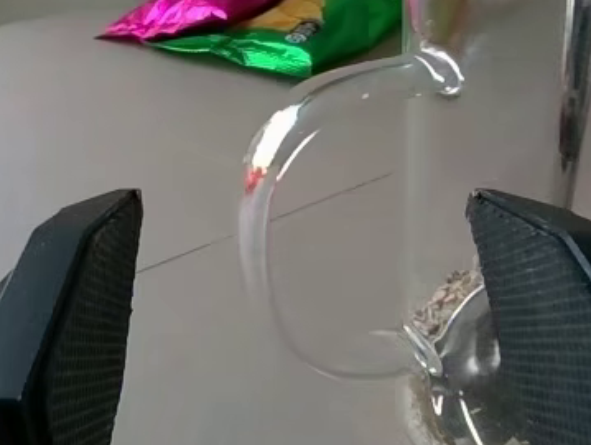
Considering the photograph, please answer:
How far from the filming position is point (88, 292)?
7.1 cm

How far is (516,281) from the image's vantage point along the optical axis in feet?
0.298

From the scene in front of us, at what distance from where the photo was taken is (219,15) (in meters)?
0.376

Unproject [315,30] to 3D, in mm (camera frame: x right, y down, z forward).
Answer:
(11, -109, 362)

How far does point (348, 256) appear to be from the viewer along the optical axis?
0.209m

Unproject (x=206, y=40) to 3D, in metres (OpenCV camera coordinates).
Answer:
(-0.056, -0.115, 0.398)

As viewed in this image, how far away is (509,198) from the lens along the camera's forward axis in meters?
0.097

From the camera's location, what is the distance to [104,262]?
79mm

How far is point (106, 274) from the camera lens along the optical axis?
7.9 cm

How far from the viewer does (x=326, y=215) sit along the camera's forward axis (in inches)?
9.11

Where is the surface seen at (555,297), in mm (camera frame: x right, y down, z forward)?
(30, 9, 79)

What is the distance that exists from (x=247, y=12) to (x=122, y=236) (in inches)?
12.99

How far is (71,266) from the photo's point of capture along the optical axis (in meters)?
0.071
